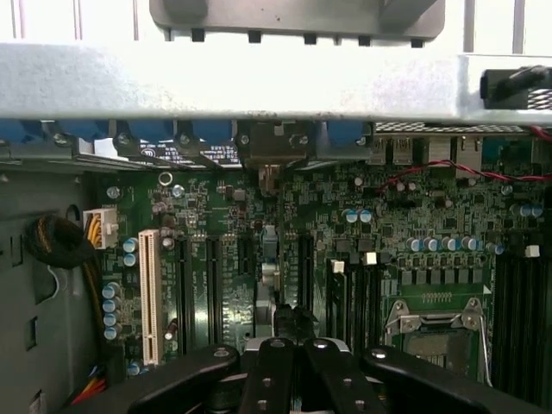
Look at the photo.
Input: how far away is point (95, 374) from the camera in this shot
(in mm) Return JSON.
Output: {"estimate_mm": 200}
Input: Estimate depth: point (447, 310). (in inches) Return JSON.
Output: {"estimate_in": 9.5}
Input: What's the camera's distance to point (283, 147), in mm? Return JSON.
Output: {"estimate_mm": 116}
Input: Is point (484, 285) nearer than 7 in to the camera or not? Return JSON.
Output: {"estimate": false}
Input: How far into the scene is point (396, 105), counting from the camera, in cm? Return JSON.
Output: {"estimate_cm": 7.8}
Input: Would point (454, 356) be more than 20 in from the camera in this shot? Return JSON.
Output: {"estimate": false}
